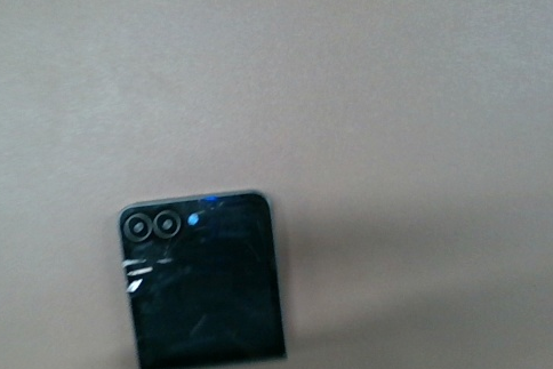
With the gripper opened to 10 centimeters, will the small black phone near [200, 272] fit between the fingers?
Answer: yep
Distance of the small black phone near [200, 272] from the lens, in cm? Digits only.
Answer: 21.4
